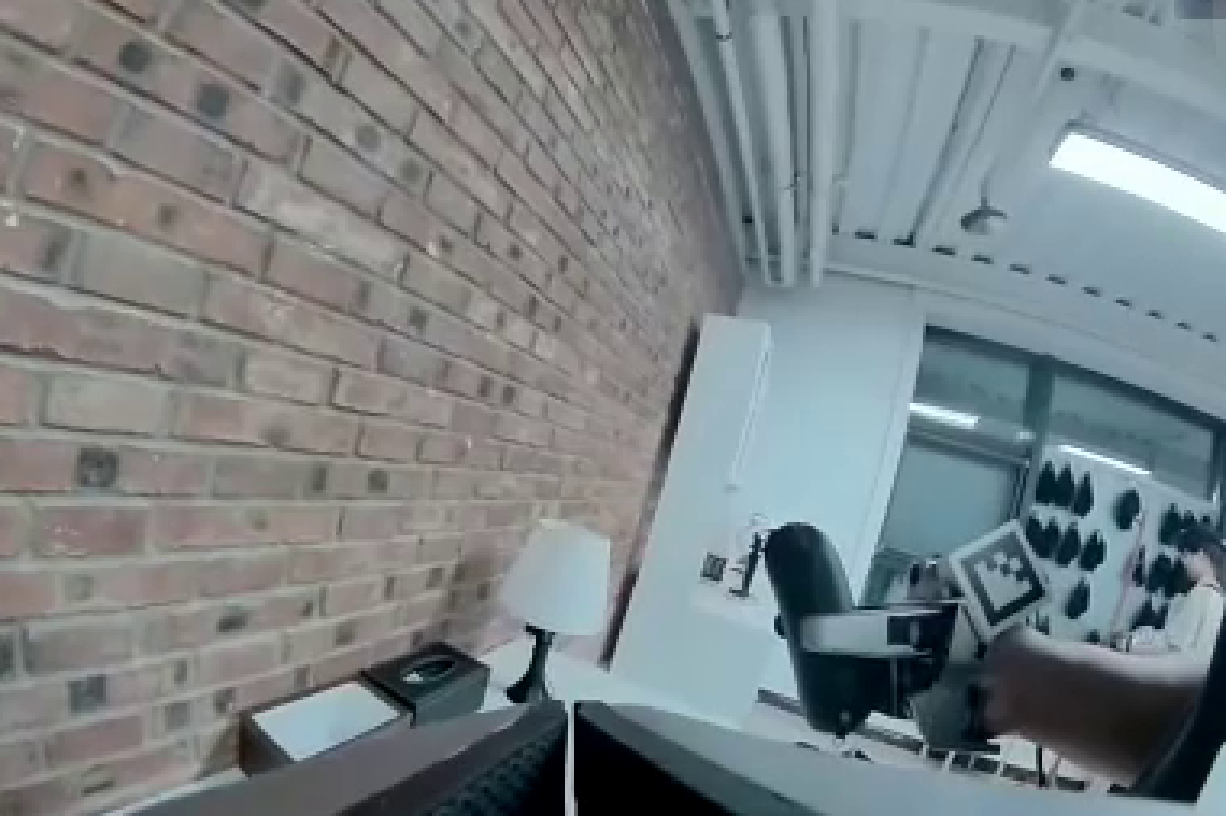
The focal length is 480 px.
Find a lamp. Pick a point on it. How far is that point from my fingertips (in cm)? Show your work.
Where the fingertips would meet: pixel (595, 676), depth: about 11.0 cm
Lamp: pixel (556, 585), depth: about 86.0 cm
Forward = object depth - fingertip depth = 86.0 - 11.0 = 75.0 cm
Right of the fingertips: about -1.8 cm
Down from the fingertips: about 18.6 cm
Straight-line distance = sqrt(forward^2 + right^2 + down^2) = sqrt(75.0^2 + (-1.8)^2 + 18.6^2) = 77.3 cm
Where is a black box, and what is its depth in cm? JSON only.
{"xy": [437, 682], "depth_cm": 74.2}
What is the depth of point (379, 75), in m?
0.486
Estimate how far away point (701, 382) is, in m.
1.932
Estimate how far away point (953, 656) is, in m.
0.265
